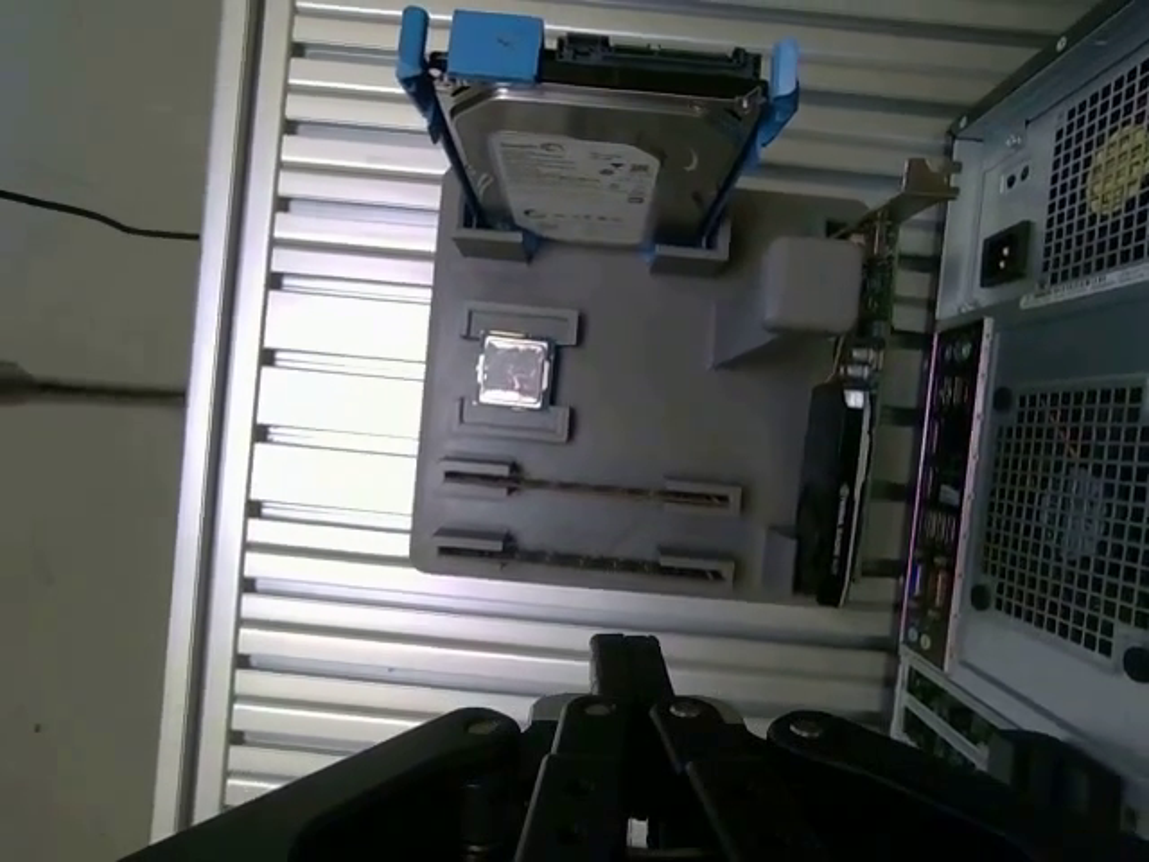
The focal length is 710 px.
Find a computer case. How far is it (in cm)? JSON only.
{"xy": [1058, 448], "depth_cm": 25.6}
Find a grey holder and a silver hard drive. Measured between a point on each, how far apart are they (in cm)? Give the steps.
Grey holder: pixel (627, 395), depth ~ 35.4 cm
Silver hard drive: pixel (586, 171), depth ~ 25.8 cm
Difference across the image ~ 7.9 cm
Depth difference = 35.4 - 25.8 = 9.6 cm
Total distance = sqrt(difference across the image**2 + depth difference**2) = sqrt(7.9**2 + 9.6**2) = 12.4 cm
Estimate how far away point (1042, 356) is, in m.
0.268
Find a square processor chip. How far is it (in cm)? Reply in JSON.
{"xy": [517, 376], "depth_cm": 34.3}
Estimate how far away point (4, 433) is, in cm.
116.2
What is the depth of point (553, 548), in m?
0.355
